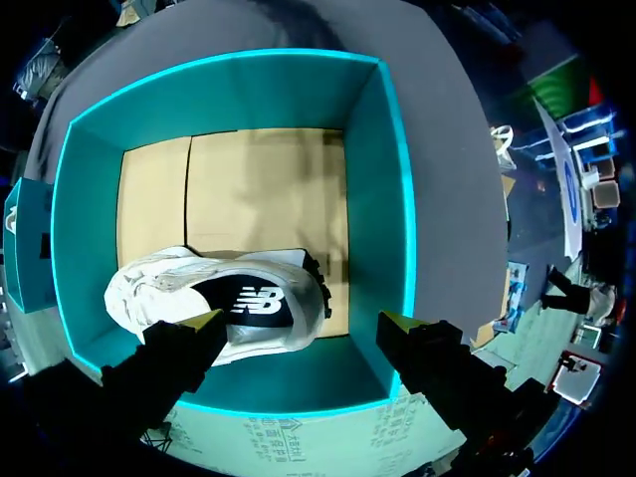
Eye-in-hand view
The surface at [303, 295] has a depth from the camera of 0.154 metres.
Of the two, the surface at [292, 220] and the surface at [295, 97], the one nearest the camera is the surface at [295, 97].
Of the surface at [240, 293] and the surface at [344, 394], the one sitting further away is the surface at [240, 293].
